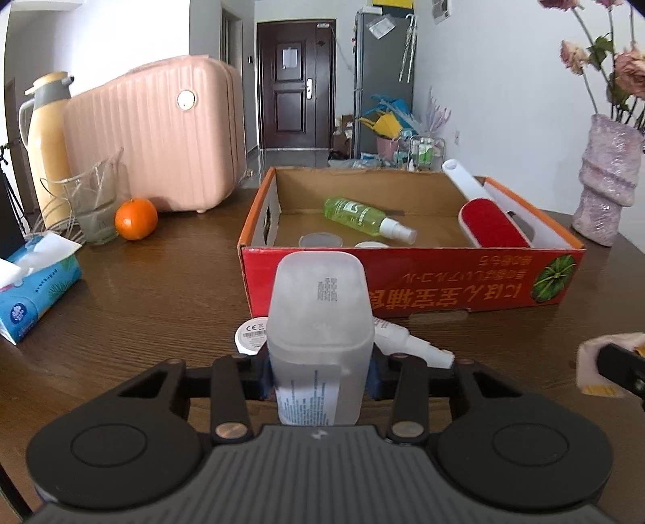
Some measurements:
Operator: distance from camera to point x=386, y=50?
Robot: 224.4 cm
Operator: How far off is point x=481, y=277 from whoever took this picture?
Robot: 22.6 cm
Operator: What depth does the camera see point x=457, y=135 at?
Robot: 157.8 cm
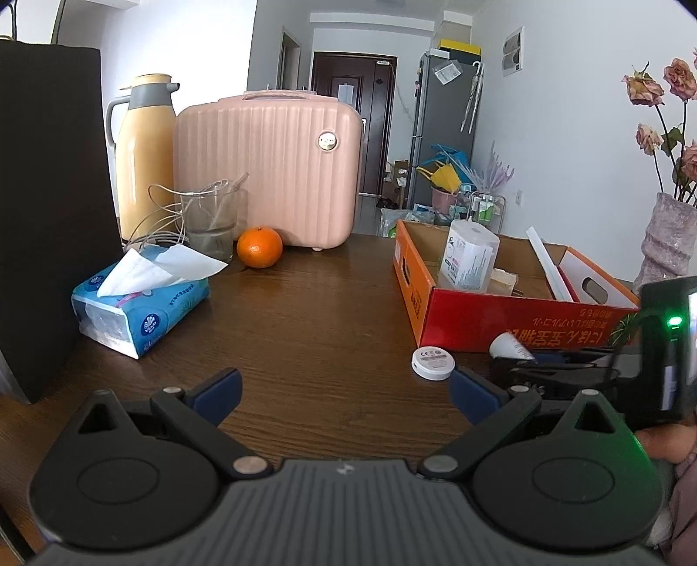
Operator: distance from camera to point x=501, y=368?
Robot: 25.7 cm
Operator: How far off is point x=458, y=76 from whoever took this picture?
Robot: 238.2 cm
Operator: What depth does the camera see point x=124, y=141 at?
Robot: 43.5 cm
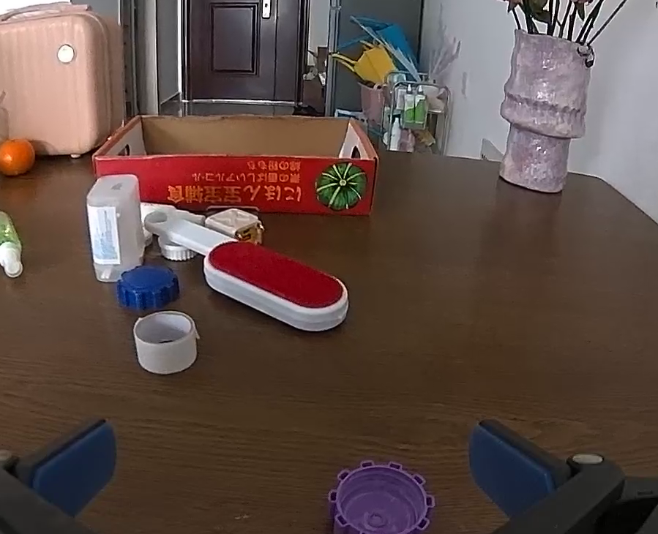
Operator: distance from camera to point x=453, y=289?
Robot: 50.6 cm
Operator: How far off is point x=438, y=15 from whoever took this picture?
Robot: 257.7 cm
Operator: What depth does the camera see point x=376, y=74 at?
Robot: 279.8 cm
